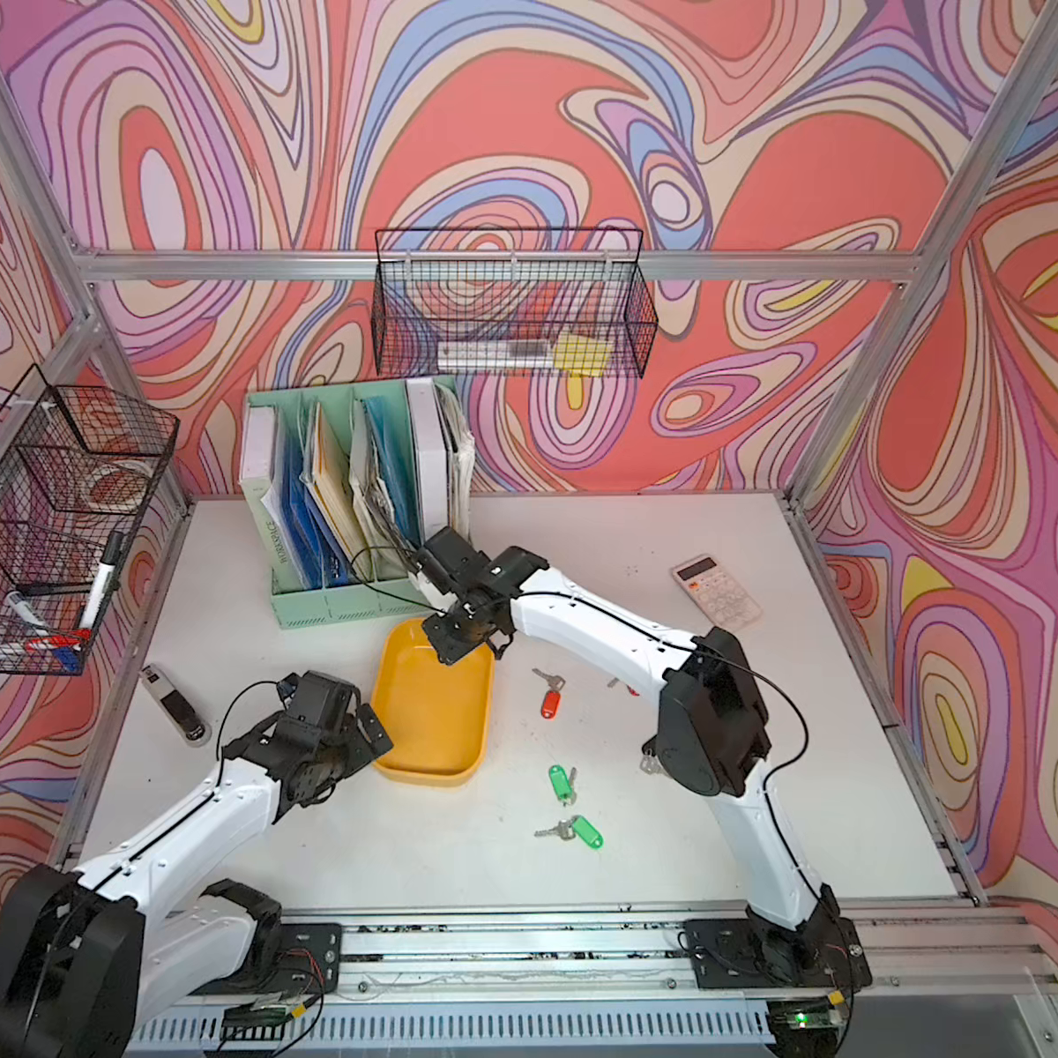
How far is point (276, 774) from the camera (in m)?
0.596
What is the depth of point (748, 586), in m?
1.093
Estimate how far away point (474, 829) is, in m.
0.848
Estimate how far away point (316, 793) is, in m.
0.784
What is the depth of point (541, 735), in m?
0.929
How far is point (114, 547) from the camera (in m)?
0.703
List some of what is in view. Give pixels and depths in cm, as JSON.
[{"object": "key with green square-ish tag", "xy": [577, 826], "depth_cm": 84.7}, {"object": "key with long green tag", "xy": [563, 782], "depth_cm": 88.9}, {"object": "pink calculator", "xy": [708, 577], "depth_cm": 108.8}]
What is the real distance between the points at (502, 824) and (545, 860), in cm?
6.9
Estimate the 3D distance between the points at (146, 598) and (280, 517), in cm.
40.9
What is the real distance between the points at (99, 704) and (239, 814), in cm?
58.5
